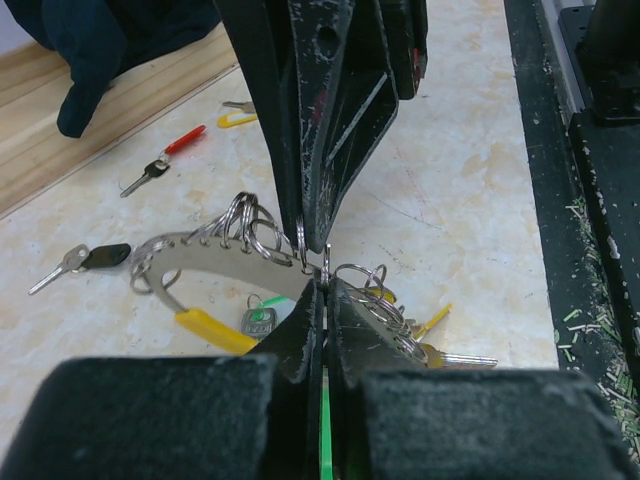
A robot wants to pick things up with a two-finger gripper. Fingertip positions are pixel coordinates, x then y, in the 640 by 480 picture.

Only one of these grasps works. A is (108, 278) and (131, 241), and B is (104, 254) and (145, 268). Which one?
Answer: A

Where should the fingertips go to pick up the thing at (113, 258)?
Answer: [[100, 282], [122, 237]]

